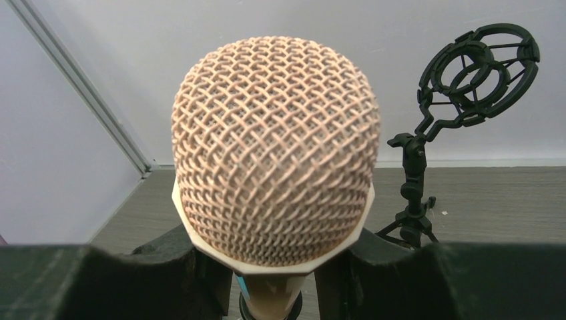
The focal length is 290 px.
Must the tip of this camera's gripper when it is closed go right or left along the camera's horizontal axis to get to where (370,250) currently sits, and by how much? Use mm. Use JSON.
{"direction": "right", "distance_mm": 26}

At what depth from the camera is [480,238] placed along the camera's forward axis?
38.3 centimetres

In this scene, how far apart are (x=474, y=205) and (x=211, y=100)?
476 millimetres

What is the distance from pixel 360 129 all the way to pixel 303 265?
0.04 m

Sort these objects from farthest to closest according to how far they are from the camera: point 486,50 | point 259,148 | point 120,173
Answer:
1. point 120,173
2. point 486,50
3. point 259,148

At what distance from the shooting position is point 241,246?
68mm

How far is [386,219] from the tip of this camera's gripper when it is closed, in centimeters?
35.2

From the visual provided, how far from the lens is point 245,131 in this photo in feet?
0.20

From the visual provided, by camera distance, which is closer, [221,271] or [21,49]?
[221,271]

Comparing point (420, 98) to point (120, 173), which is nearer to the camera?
point (420, 98)

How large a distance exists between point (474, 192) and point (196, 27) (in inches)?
21.31

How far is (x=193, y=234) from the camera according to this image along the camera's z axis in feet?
0.24

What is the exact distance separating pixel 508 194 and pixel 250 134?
498 mm

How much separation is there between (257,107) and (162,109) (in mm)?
697

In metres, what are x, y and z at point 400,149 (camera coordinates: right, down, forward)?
(0.233, -0.027, 0.552)

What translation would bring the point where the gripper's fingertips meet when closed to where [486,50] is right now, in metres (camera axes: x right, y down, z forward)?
(0.178, -0.114, 0.091)

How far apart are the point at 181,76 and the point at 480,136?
57.9cm

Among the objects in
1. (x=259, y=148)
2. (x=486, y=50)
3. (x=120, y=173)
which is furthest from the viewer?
(x=120, y=173)

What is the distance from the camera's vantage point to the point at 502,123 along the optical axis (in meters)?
0.47

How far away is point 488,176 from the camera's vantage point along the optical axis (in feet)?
1.48

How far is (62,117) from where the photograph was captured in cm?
67.2

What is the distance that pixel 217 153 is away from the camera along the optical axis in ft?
0.20

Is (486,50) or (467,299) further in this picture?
(486,50)

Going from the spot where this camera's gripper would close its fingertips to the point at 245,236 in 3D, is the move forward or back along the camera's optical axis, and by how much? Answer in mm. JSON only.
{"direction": "back", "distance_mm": 84}

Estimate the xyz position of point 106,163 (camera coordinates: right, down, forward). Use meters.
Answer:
(-0.467, 0.000, 0.773)

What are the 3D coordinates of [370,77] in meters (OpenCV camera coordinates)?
(0.154, -0.145, 0.485)

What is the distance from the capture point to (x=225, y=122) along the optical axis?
6.2cm
